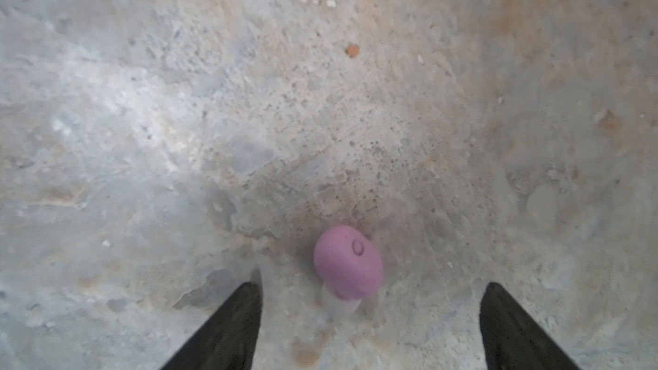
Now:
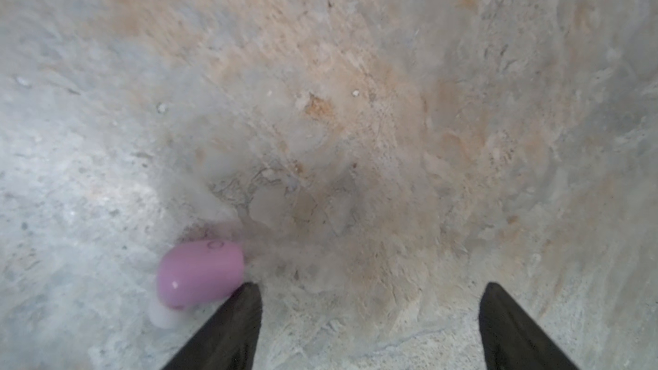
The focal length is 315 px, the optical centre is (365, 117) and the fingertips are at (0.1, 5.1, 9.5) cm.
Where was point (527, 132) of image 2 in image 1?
out of view
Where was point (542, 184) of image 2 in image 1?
out of view
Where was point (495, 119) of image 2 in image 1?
out of view
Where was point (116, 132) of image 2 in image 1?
[462, 113]
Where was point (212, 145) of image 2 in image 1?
[522, 139]
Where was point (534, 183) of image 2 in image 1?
out of view
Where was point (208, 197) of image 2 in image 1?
[503, 183]
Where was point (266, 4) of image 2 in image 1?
[605, 24]
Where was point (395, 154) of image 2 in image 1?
[652, 179]
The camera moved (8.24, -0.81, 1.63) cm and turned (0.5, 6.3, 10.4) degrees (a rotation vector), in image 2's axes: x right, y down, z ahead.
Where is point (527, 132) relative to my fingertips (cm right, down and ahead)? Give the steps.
In image 1: out of view, so can't triangulate
Depth ~ 12.5 cm
Right of the camera = (x - centre x) * depth / focal length = (527 - 365) * 12.5 / 315 = 6.4 cm
Down from the camera = (y - centre y) * depth / focal length = (132 - 117) * 12.5 / 315 = 0.6 cm
Offset = (right, down, depth) - fingertips = (6.4, 0.6, 12.5) - (0.1, 5.1, 9.5) = (6.3, -4.5, 3.0) cm
Would the fingertips close on that exact spot? no
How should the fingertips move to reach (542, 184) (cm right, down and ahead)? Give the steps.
In image 1: out of view, so can't triangulate
Depth ~ 13.3 cm
Right of the camera = (x - centre x) * depth / focal length = (542 - 365) * 13.3 / 315 = 7.5 cm
Down from the camera = (y - centre y) * depth / focal length = (184 - 117) * 13.3 / 315 = 2.8 cm
Offset = (right, down, depth) - fingertips = (7.5, 2.8, 13.3) - (0.1, 5.1, 9.5) = (7.4, -2.3, 3.8) cm
Would the fingertips close on that exact spot? no
